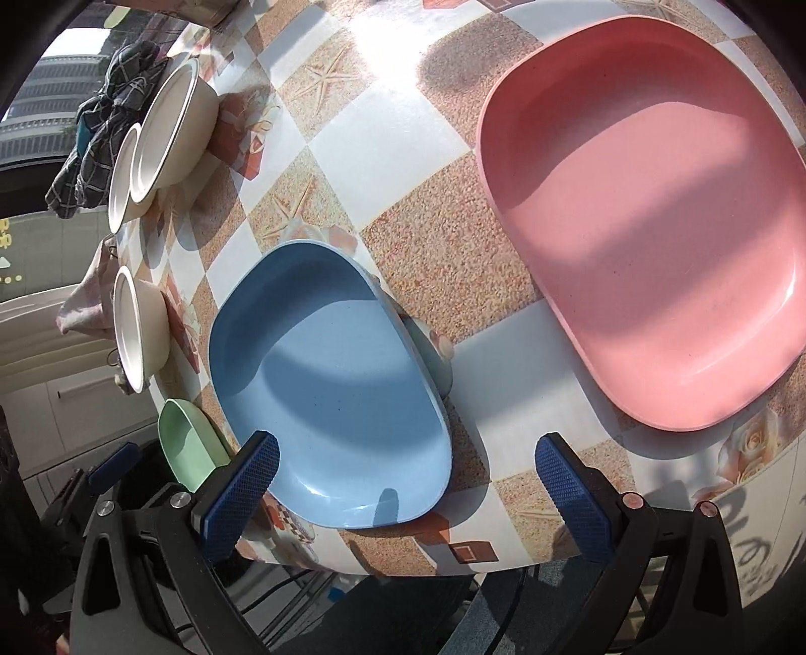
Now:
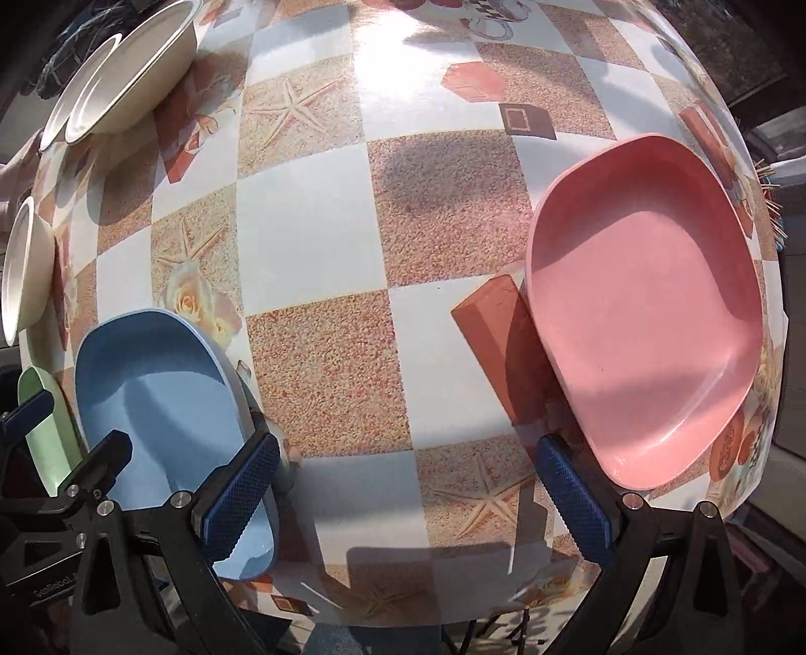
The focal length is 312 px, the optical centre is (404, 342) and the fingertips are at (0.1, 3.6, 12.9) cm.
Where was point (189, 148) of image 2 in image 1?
[254, 150]
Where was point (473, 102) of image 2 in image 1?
[457, 6]
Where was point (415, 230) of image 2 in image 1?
[470, 101]
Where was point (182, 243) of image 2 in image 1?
[280, 212]
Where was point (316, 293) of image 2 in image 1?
[412, 181]
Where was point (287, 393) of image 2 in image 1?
[419, 281]
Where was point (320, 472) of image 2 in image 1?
[475, 354]
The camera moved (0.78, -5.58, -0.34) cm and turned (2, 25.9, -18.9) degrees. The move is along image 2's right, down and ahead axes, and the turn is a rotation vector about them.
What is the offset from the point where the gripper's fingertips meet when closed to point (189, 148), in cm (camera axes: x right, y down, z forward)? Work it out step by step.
In image 1: (254, 150)
Lens distortion: too large to triangulate
Depth by eye: about 13.2 cm
Right of the camera: about -13.6 cm
Down from the camera: about -12.3 cm
From the fingertips = (right, down, depth) - fingertips = (-13.6, -12.3, 13.2) - (0.1, 3.6, 12.9) = (-13.7, -15.9, 0.3) cm
Between the fingers? no
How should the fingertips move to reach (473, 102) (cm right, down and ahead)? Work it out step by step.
In image 1: (457, 6)
Lens distortion: too large to triangulate
Depth by eye: about 12.6 cm
Right of the camera: about 3.7 cm
Down from the camera: about -12.8 cm
From the fingertips = (right, down, depth) - fingertips = (3.7, -12.8, 12.6) - (0.1, 3.6, 12.9) = (3.6, -16.4, -0.3) cm
Between the fingers? no
